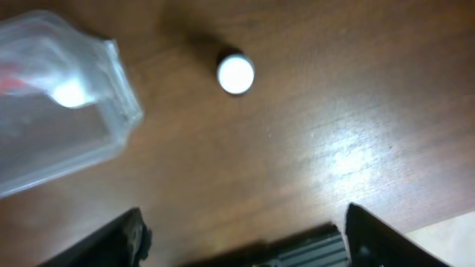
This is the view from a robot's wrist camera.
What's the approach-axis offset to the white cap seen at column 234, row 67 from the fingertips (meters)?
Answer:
about 0.125 m
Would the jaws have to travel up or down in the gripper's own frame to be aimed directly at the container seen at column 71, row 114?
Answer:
down
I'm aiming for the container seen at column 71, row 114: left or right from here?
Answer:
left
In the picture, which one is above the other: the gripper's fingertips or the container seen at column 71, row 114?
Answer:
the container seen at column 71, row 114
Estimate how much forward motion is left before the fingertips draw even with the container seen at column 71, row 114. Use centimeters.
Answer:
about 21.8 cm
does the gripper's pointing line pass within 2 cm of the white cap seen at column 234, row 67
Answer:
no
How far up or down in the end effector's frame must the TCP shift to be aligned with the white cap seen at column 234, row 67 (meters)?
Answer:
0.038 m up
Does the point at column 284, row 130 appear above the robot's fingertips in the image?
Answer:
yes
